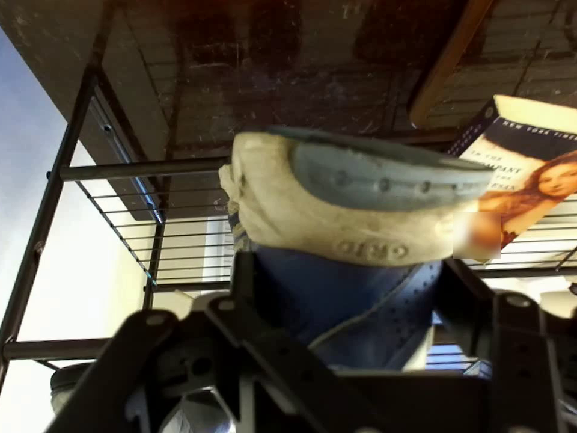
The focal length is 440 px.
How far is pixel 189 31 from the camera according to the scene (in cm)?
46.0

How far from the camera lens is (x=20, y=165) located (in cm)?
82.5

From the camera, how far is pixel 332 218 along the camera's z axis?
136 millimetres

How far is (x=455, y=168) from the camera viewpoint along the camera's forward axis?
13.4 centimetres

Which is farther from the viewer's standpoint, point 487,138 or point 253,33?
point 253,33

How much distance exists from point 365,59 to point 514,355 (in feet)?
1.490

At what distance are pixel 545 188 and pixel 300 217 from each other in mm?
364

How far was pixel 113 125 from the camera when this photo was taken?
57.6 cm

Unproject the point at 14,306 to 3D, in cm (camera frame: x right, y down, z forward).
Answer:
(-22.2, 7.3, 34.6)

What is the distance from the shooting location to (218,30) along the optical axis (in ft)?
1.513

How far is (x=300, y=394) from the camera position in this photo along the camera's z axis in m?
0.080

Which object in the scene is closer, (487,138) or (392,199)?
(392,199)

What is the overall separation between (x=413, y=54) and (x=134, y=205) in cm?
46.8

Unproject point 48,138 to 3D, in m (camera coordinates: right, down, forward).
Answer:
(-0.516, -0.168, 0.923)

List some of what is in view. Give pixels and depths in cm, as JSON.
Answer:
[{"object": "shoe", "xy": [345, 235], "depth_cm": 13.6}, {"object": "book", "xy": [543, 168], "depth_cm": 39.2}]

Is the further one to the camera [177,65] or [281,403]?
[177,65]

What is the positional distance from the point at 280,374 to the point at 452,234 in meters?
0.082

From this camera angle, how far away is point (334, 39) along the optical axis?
47.4 cm
